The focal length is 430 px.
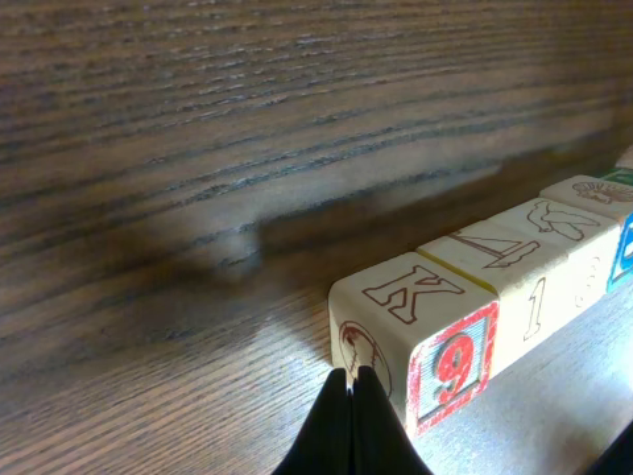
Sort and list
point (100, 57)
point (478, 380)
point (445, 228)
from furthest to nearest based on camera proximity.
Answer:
point (445, 228) → point (478, 380) → point (100, 57)

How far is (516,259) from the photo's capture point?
10.8 cm

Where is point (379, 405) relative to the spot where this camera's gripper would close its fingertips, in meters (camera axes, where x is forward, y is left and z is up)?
(-0.020, -0.003, 0.004)

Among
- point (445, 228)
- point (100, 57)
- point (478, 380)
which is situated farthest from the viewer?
point (445, 228)

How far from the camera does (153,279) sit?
0.084m

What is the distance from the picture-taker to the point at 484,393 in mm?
180

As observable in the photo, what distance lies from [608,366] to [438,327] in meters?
0.260

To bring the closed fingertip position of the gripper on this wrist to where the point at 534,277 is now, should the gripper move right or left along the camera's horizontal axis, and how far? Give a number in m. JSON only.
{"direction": "right", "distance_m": 0.046}

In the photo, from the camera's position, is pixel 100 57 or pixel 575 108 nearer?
pixel 100 57

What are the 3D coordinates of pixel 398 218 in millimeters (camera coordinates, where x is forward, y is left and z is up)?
(113, -22, 5)

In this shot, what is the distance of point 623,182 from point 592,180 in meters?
0.010

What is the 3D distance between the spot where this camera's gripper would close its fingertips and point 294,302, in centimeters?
2.4

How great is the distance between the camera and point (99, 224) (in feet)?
0.250

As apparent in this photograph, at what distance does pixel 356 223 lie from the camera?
0.107 m

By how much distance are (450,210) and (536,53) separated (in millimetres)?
53

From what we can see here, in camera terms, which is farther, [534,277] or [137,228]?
[534,277]

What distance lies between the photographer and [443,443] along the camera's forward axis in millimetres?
175

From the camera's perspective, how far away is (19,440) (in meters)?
0.082

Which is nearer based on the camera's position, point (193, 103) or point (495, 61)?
point (193, 103)

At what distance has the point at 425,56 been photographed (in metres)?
0.100

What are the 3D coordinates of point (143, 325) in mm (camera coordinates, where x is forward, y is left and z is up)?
(87, 34, -17)

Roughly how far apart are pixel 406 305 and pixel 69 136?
7.1 cm

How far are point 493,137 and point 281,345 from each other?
85 mm

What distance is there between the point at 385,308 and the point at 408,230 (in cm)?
2.9

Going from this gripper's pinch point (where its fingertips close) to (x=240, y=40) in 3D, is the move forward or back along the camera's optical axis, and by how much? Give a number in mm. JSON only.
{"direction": "back", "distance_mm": 18}

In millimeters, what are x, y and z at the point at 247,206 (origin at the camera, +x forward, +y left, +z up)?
(89, 14, 6)

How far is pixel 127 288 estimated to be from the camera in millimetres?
83
